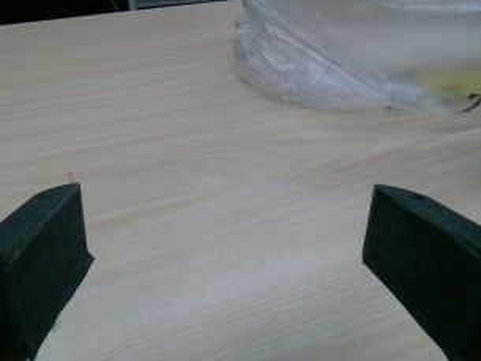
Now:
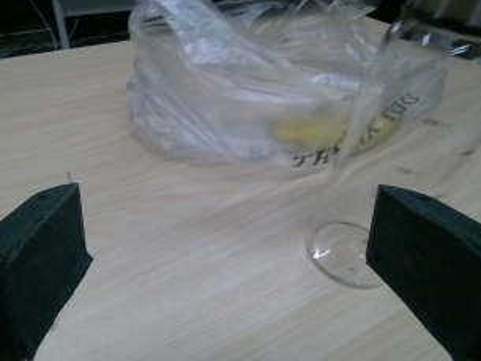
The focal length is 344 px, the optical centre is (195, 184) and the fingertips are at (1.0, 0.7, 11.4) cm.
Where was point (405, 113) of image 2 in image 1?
out of view
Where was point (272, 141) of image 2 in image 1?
[425, 86]
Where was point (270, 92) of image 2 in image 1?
[455, 1]
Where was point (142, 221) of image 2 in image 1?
[264, 164]
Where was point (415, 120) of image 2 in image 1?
out of view
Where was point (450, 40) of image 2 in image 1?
out of view
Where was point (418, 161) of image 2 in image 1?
out of view
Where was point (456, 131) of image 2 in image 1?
out of view
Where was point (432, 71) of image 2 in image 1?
out of view
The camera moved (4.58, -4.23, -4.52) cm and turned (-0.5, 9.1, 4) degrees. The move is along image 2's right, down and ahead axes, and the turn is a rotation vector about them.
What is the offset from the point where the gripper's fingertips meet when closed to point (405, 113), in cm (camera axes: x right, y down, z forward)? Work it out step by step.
Match in image 1: out of view, so can't triangulate
Estimated depth ≈ 14.3 cm
Right of the camera = (x - centre x) * depth / focal length = (405 - 195) * 14.3 / 344 = 8.7 cm
Down from the camera = (y - centre y) * depth / focal length = (113 - 184) * 14.3 / 344 = -3.0 cm
From the fingertips = (right, down, depth) - fingertips = (8.7, -3.0, 14.3) - (1.0, 0.7, 11.4) = (7.7, -3.7, 2.9) cm
Between the fingers? no
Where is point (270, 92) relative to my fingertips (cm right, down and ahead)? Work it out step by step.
Match in image 1: (455, 1)
Lens distortion: small
Corrected for the turn = (455, 1) rotated by (0.5, -9.1, -4) degrees = (367, 0)
Disparity in x = 367 - 270 = 97 px
Pixels from centre = 367 - 195 = 172 px
Depth = (focal length * move right - pixels from centre * move ahead) / disparity = (344 * 4.58 - 172 * (-4.52)) / 97 = (1575.52 - (-777.44)) / 97 = 2352.96 / 97 = 24.3 cm
Right of the camera = (x - centre x) * depth / focal length = (270 - 195) * 24.3 / 344 = 5.3 cm
Down from the camera = (y - centre y) * depth / focal length = (92 - 184) * 24.3 / 344 = -6.5 cm
From the fingertips = (right, down, depth) - fingertips = (5.3, -6.5, 24.3) - (1.0, 0.7, 11.4) = (4.3, -7.2, 12.9) cm
Between the fingers? no
